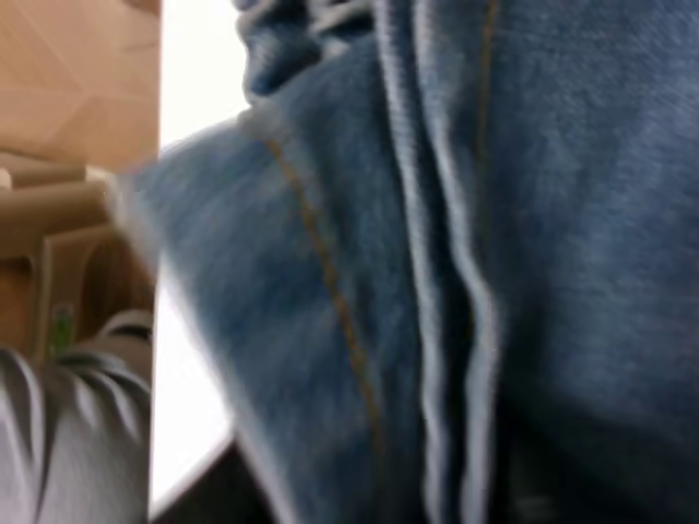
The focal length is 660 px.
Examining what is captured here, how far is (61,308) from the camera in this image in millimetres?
839

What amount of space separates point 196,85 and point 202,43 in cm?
1.0

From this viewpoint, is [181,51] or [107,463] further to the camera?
[107,463]

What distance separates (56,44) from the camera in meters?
0.829

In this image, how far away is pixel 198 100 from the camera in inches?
6.41

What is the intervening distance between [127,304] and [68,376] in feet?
1.489

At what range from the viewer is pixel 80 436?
17.50 inches

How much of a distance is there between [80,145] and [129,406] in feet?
1.568

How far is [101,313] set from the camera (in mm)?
911

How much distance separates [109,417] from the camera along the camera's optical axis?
463 millimetres

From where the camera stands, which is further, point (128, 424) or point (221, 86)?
point (128, 424)

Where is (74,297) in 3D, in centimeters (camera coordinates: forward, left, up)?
(85.4, 34.9, -4.9)

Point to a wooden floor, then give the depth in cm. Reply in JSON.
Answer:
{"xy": [66, 76], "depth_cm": 83.4}

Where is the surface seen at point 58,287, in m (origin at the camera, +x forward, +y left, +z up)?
(0.824, 0.357, -0.035)

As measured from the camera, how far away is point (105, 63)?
32.36 inches

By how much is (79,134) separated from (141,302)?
9.35 inches

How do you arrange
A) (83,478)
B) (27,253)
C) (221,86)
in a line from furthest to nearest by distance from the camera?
(27,253) > (83,478) > (221,86)

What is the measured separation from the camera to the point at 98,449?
17.48 inches
